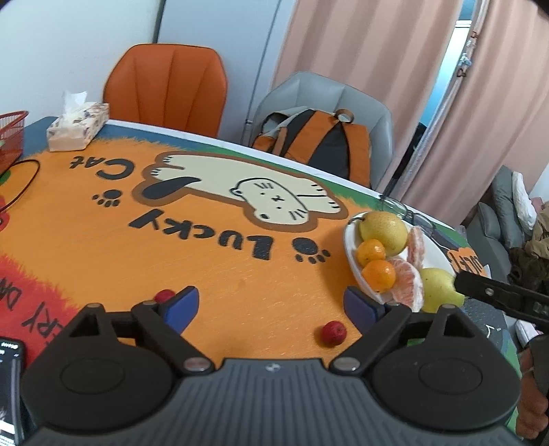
[request] Who is nearer to the camera, the orange chair @ (165, 89) or the backpack @ (316, 141)?
[reply] backpack
[request] In terms of distance from the camera, by what margin does the spot at pixel (394, 167) exceed the tissue box @ (77, 129)? Use mm. Leave out the unit.
[reply] 1214
[request] Camera-to-spot at pixel (106, 384) range? Use mm. Leave out the unit.
[reply] 44
[request] In this image, which is closer: the spot at pixel (85, 312) or the spot at pixel (183, 98)?
[reply] spot at pixel (85, 312)
